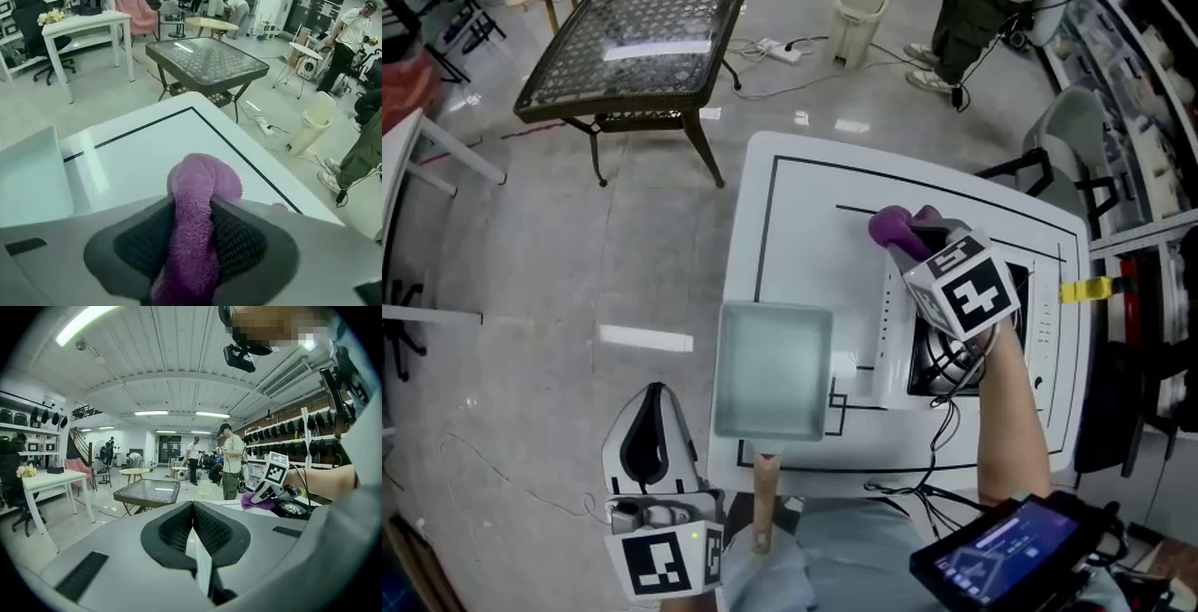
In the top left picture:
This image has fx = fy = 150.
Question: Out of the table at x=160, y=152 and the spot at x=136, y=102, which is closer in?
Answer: The table at x=160, y=152 is nearer the lens.

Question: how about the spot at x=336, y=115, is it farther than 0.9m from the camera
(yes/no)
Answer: Yes.

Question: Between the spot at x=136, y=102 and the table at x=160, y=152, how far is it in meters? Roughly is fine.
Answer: Around 1.48m.

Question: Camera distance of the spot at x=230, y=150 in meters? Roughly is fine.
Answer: Estimated at 0.28m.

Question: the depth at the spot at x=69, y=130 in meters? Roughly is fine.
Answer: The depth is 1.22m.

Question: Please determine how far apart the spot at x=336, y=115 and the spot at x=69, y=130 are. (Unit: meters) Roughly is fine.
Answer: About 3.54m, straight-line.

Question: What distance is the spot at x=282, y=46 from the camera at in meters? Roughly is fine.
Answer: 3.68m or so.

